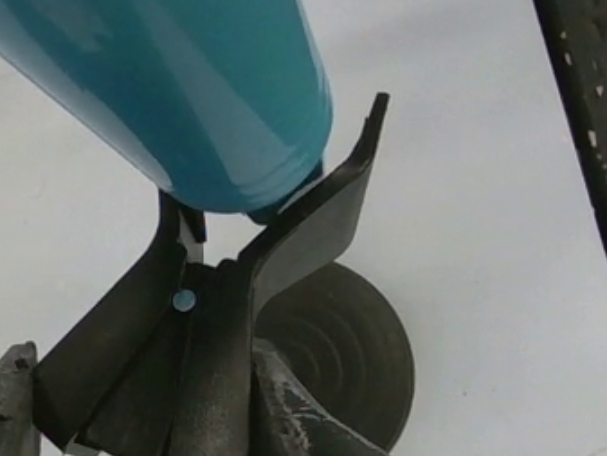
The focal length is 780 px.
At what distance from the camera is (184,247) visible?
0.133 m

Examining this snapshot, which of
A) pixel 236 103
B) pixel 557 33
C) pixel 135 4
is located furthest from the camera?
pixel 557 33

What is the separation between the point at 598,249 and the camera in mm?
349

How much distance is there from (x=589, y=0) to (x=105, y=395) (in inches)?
12.20

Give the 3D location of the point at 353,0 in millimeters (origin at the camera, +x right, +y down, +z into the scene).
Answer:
(21, -106, 379)

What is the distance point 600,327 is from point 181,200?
267 millimetres

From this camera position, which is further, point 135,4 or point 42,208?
point 42,208

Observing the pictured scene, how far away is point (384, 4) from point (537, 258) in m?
0.134

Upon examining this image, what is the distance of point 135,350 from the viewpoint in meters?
0.127

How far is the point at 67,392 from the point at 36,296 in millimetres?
271

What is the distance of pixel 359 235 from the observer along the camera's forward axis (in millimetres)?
361

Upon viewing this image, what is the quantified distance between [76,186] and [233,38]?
12.32 inches

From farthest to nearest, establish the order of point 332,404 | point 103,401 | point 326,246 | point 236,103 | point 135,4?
point 332,404, point 326,246, point 103,401, point 236,103, point 135,4

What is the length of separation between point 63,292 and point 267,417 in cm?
28.7

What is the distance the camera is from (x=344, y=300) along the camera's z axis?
347 mm

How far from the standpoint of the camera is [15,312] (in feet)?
1.232

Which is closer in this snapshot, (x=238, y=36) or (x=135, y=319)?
(x=238, y=36)

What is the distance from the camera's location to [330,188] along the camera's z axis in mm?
144

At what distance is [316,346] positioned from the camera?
0.342 metres

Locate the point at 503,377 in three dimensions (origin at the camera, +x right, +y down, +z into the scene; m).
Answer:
(0.083, 0.064, 0.345)

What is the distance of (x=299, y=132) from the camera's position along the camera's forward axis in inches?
4.59

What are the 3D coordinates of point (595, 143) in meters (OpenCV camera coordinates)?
(0.119, -0.035, 0.354)

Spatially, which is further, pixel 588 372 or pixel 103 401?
pixel 588 372
